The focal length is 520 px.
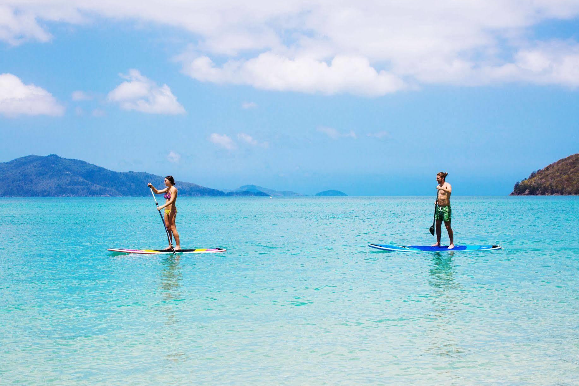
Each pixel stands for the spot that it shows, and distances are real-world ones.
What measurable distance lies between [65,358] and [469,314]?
772 centimetres

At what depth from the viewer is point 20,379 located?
289 inches

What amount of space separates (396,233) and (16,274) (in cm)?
2673

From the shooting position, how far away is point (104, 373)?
7517 millimetres

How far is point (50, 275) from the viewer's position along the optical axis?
17628mm

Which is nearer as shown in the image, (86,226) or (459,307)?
(459,307)

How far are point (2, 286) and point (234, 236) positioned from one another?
20680 millimetres

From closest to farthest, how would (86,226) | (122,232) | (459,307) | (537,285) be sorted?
(459,307) < (537,285) < (122,232) < (86,226)

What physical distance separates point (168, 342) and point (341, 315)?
12.3ft

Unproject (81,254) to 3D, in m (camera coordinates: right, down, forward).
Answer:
(-9.75, 2.87, 24.57)

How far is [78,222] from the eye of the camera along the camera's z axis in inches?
2265

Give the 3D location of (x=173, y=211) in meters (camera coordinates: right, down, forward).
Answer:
(-4.37, 0.71, 19.69)

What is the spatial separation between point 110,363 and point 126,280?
8.50 metres

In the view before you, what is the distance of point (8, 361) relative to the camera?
8098mm

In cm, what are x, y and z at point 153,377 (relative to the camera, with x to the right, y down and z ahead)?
(-190, 258, 732)

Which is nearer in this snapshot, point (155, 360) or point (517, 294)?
point (155, 360)

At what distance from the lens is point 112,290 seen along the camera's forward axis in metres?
14.3

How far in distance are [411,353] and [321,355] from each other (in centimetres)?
143

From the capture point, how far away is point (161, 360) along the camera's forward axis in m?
8.05

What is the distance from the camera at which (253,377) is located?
24.1 ft

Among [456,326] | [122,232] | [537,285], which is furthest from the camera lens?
[122,232]

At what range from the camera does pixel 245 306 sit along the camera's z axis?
12070 mm

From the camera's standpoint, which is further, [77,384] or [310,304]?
[310,304]
